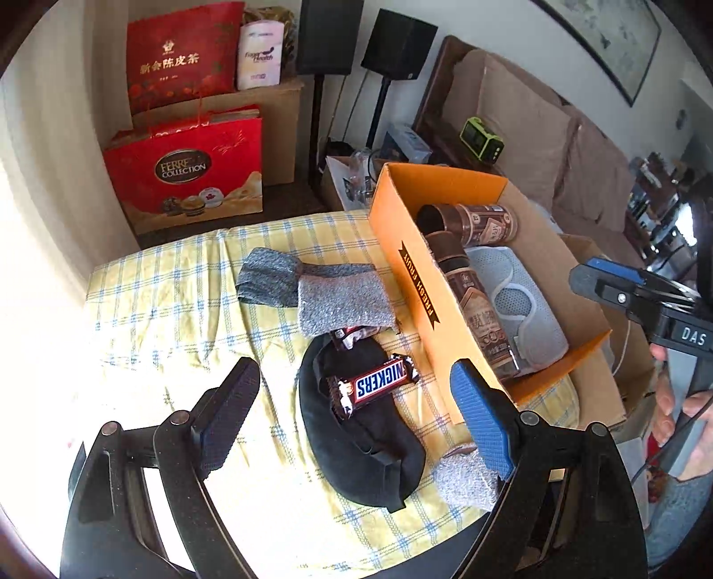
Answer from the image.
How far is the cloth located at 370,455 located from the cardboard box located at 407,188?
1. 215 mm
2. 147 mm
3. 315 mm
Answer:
3. 315 mm
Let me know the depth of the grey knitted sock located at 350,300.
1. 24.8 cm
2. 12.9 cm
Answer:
1. 24.8 cm
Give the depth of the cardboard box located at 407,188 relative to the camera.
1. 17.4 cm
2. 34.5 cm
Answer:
2. 34.5 cm
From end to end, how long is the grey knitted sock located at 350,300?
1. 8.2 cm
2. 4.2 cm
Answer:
1. 8.2 cm
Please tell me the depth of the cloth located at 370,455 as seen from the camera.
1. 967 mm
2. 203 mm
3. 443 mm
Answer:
2. 203 mm
